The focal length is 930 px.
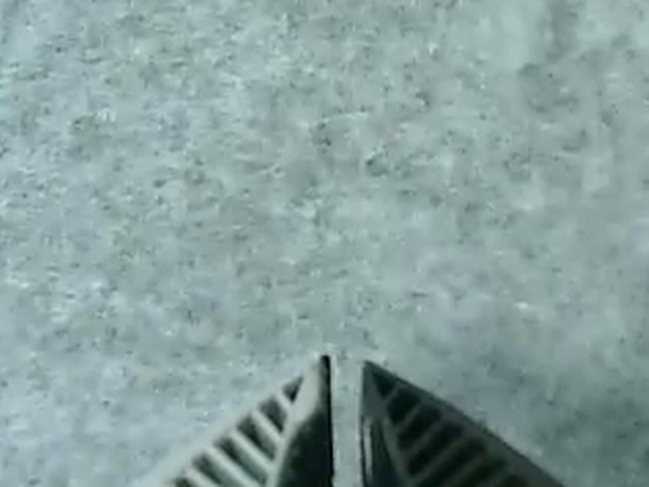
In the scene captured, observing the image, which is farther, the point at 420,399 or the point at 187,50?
the point at 187,50

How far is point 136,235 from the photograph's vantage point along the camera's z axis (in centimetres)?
16.1

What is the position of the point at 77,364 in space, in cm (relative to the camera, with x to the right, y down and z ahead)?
(-4.0, 2.0, 15.6)

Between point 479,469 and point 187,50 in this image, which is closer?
point 479,469

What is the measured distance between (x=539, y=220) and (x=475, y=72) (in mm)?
29

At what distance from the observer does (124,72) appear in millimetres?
169

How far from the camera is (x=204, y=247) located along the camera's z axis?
0.16 m

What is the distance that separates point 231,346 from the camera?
15.3 centimetres

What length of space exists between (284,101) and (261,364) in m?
0.05

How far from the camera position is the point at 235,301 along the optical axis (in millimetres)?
155

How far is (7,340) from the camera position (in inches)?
6.25

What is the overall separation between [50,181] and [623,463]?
106mm

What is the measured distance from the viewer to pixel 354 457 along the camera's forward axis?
143 millimetres

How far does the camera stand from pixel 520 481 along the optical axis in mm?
102

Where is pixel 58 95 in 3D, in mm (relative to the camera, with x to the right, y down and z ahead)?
(-46, -26, 170)

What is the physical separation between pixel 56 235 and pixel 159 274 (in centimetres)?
1.9

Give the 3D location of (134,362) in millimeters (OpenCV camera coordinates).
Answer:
(-31, 19, 154)

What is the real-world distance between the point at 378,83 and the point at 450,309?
1.65 inches

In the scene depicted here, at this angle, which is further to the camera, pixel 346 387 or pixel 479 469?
pixel 346 387

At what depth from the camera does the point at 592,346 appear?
14.4 cm

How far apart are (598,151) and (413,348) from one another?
0.05 m
